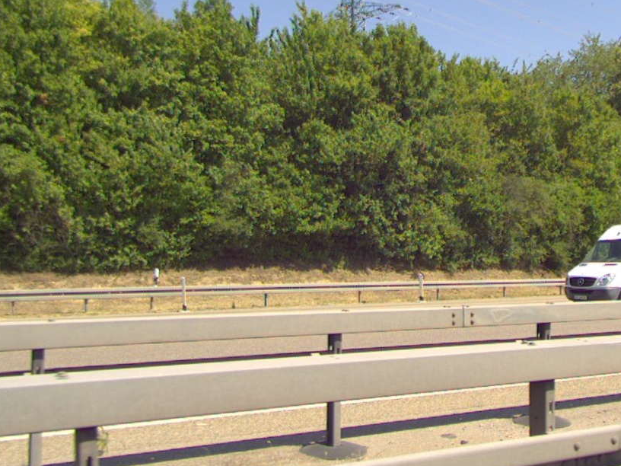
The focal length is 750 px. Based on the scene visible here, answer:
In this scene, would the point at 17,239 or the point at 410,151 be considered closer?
the point at 17,239

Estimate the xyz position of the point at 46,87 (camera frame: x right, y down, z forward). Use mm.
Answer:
(-9287, -4996, 27846)

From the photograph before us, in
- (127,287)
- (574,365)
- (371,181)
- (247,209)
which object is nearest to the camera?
(574,365)

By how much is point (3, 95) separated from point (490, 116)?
29.9m

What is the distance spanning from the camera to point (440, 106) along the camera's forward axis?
38396 millimetres

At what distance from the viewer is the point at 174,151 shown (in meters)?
31.2

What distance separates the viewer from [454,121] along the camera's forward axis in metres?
39.0

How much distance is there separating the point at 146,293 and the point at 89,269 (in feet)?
7.39

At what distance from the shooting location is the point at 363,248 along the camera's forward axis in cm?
3510

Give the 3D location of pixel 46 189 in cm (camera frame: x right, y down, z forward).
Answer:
(-881, -140, 2645)

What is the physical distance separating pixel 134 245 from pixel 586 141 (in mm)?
29078

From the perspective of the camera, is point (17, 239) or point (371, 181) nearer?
point (17, 239)

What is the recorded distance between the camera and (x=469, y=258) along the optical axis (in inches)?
1505

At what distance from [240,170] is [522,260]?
56.5 feet

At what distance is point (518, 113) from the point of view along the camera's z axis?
43358 mm

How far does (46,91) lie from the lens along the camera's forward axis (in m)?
28.1

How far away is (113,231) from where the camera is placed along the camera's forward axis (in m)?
28.5

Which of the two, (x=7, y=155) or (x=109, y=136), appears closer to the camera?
(x=7, y=155)

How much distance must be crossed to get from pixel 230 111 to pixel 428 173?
410 inches

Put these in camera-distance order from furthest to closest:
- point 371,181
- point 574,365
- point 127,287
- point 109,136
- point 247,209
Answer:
point 371,181 → point 247,209 → point 109,136 → point 127,287 → point 574,365

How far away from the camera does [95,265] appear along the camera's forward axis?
28075 mm

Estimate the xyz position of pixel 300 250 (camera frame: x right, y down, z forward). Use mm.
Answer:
(-338, 767, 33106)

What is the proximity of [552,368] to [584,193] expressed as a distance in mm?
41972
